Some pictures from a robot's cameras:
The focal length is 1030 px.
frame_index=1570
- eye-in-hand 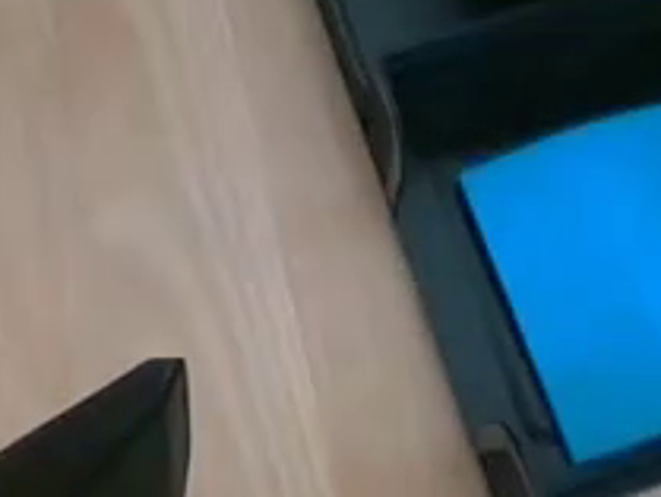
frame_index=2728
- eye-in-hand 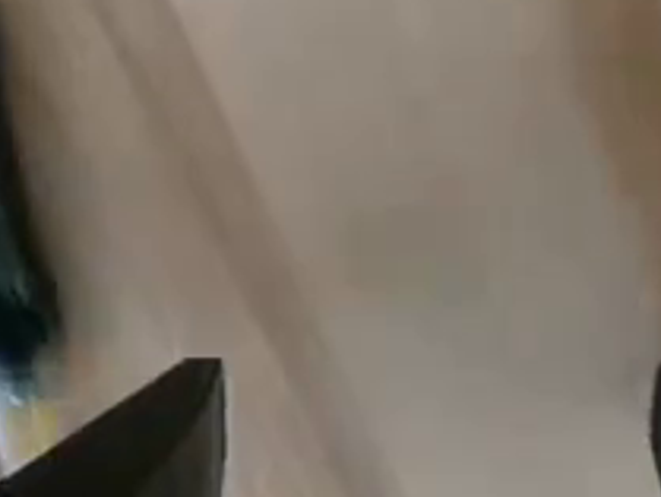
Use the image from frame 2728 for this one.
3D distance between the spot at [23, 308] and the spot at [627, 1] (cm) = 8
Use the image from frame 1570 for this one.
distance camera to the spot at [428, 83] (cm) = 24
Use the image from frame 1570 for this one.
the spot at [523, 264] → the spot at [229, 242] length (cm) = 7
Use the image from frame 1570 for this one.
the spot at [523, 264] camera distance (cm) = 25
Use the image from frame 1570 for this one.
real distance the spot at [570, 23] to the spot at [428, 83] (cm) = 3
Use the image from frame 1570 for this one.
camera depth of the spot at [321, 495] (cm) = 25
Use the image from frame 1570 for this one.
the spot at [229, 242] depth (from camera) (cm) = 26
